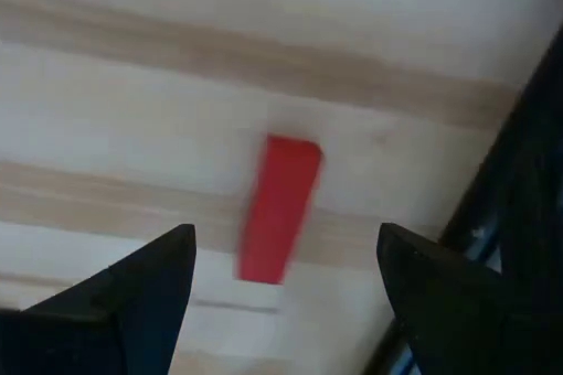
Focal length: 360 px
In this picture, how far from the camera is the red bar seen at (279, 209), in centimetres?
17.2cm
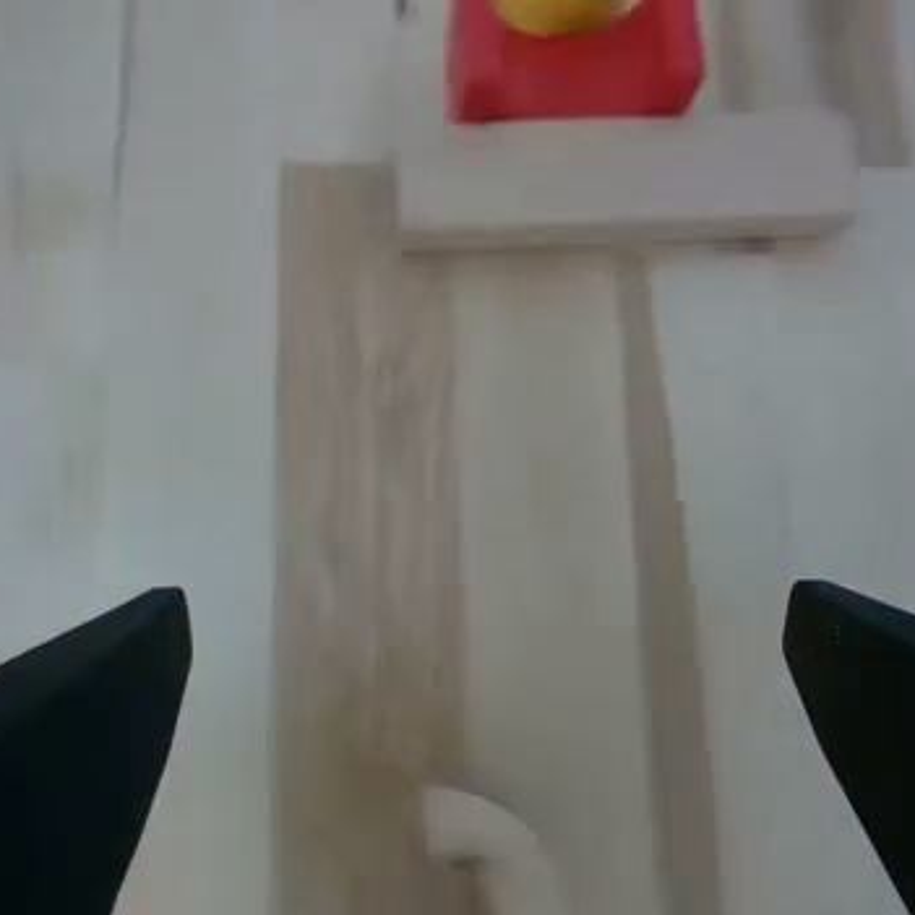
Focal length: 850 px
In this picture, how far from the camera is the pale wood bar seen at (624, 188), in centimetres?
22.0cm
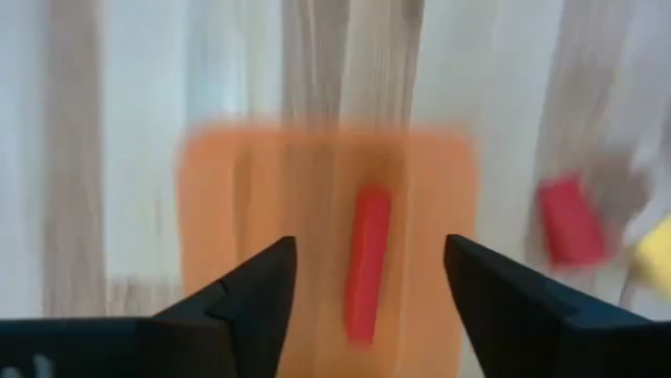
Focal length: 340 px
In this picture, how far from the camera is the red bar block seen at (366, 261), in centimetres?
20.5cm
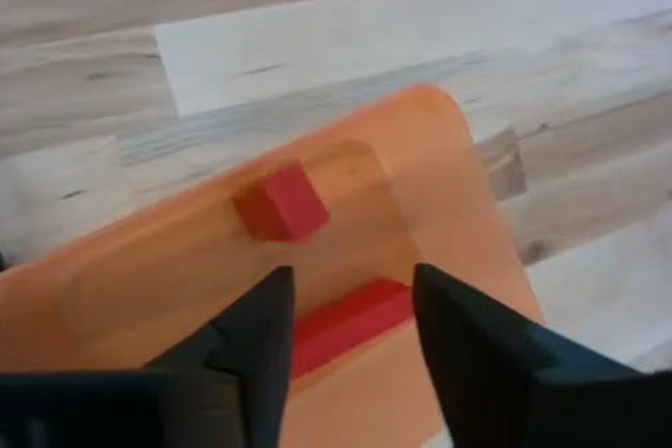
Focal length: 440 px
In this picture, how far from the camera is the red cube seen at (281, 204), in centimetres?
17.8cm
